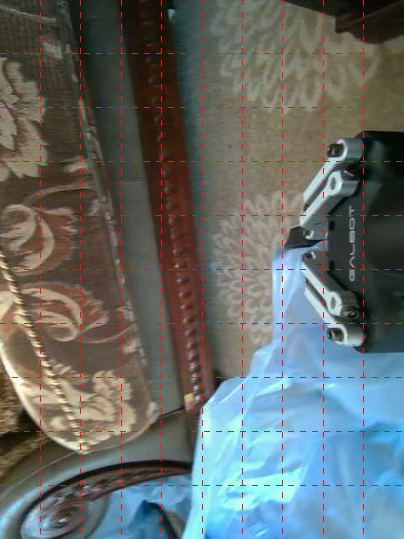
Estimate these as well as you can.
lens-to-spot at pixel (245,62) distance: 59.2 cm
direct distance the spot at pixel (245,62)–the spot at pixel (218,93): 9.0 cm
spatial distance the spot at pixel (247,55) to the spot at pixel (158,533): 169.6 cm
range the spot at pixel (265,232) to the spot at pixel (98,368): 42.9 cm
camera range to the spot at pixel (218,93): 66.8 cm
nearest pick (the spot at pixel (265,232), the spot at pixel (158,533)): The spot at pixel (265,232)
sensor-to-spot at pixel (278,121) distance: 57.6 cm
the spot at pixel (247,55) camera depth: 58.5 cm
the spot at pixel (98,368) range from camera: 60.4 cm
